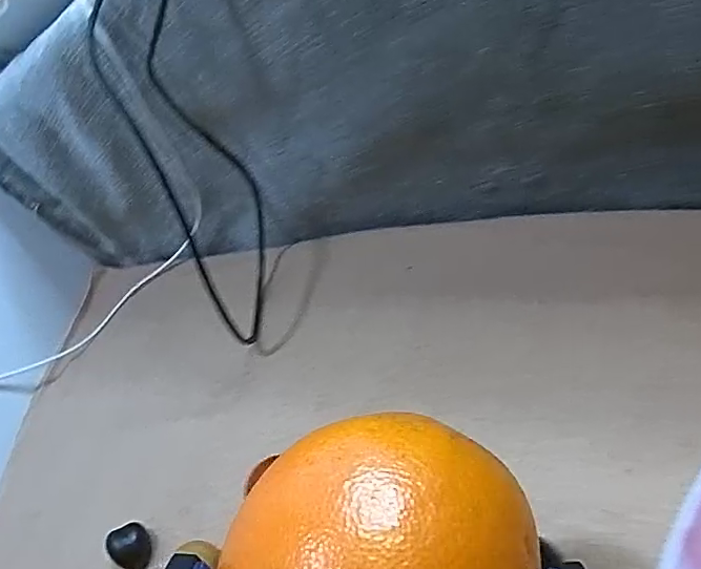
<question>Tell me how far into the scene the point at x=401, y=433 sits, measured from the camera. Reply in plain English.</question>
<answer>10.7 cm, roughly.</answer>
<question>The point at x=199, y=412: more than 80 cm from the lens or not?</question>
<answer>no</answer>
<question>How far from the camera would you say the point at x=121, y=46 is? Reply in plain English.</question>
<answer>Somewhere near 28.8 cm.</answer>
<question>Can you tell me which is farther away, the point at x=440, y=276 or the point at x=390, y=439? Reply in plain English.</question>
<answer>Farther: the point at x=440, y=276</answer>
